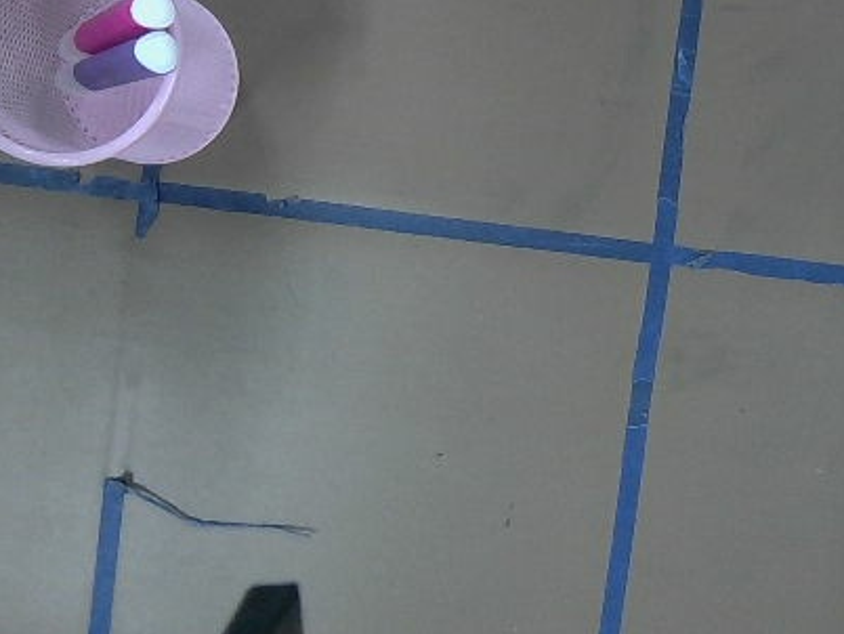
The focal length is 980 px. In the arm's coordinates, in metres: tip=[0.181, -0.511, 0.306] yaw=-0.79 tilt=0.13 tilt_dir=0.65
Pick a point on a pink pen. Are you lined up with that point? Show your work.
Pink pen: at (114, 22)
Going straight down, the gripper lands at: (538, 379)
Error right in the picture ~ -0.160 m
Error up in the picture ~ 0.151 m
Picture right, in the arm's axes = (cos(yaw), sin(yaw)) = (cos(-0.79), sin(-0.79)) = (0.704, -0.710)
Picture up, in the arm's axes = (-sin(yaw), cos(yaw)) = (0.710, 0.704)
Move = error right * picture right + error up * picture up = -0.160 * (0.704, -0.710) + 0.151 * (0.710, 0.704) = (-0.005, 0.220) m
New position = tip + move = (0.181, -0.511) + (-0.005, 0.220) = (0.176, -0.291) m
Distance to move = sqrt((-0.005)**2 + 0.220**2) = 0.220 m
Lined up (within 0.02 m)? 0.220 >= 0.02, so no
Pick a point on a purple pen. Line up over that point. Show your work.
Purple pen: at (110, 70)
Going straight down, the gripper lands at: (538, 379)
Error right in the picture ~ -0.164 m
Error up in the picture ~ 0.134 m
Picture right, in the arm's axes = (cos(yaw), sin(yaw)) = (cos(-0.79), sin(-0.79)) = (0.704, -0.710)
Picture up, in the arm's axes = (-sin(yaw), cos(yaw)) = (0.710, 0.704)
Move = error right * picture right + error up * picture up = -0.164 * (0.704, -0.710) + 0.134 * (0.710, 0.704) = (-0.020, 0.211) m
New position = tip + move = (0.181, -0.511) + (-0.020, 0.211) = (0.161, -0.300) m
Distance to move = sqrt((-0.020)**2 + 0.211**2) = 0.212 m
Lined up before moving (within 0.02 m)? 0.212 >= 0.02, so no
